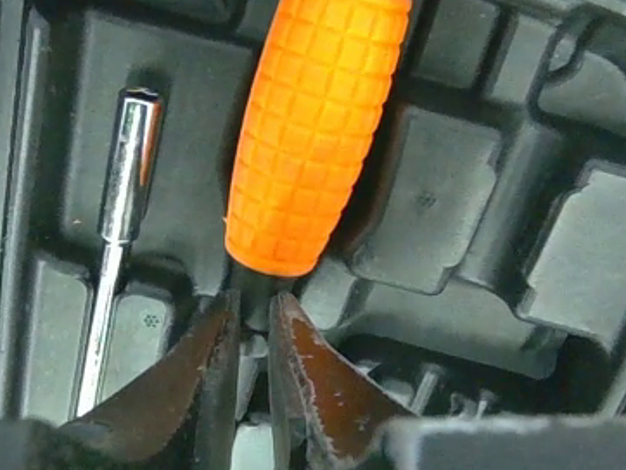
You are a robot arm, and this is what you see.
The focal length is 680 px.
Q1. Depth to the surface at (258, 177), please. Answer in mm.
A1. 134 mm

Q2. quick q: the surface at (322, 235) under 85 mm from the cam? Answer yes or no.
A2. no

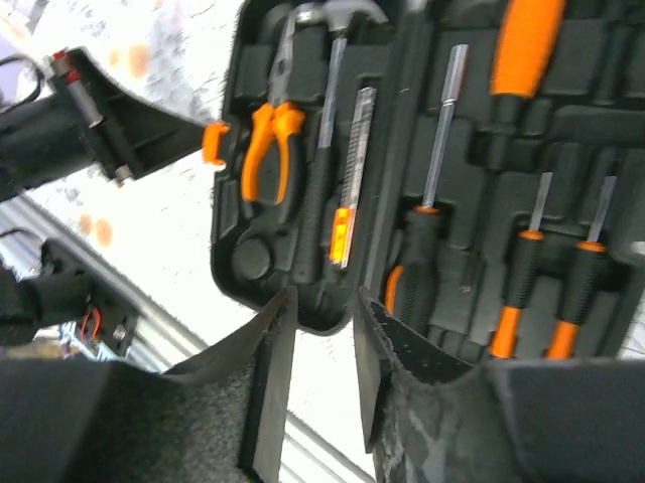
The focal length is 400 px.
Q3. Depth to the surface at (462, 207), please. Answer in mm.
A3. 239 mm

Q4. quick q: the surface at (102, 319) under 800 mm from the cam? Answer yes or no.
A4. yes

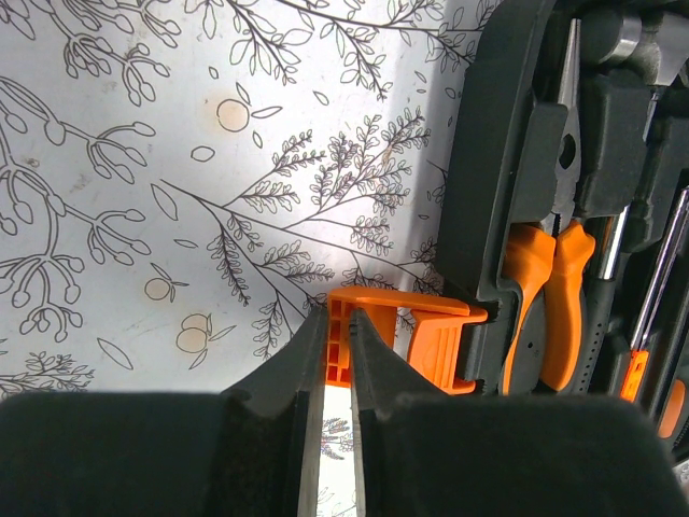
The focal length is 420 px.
Q5. Depth to the surface at (395, 254), please. Answer in mm.
A5. 158 mm

Q6. quick q: the surface at (69, 325) under 200 mm from the cam? Answer yes or no.
A6. yes

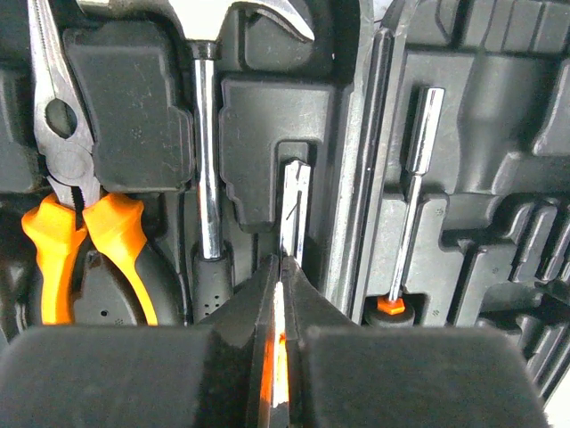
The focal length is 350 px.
Q7. Depth to the surface at (271, 170), please. Answer in mm.
A7. 128 mm

Q8. quick q: the surface at (169, 287) under 400 mm from the cam? Answer yes or no.
A8. yes

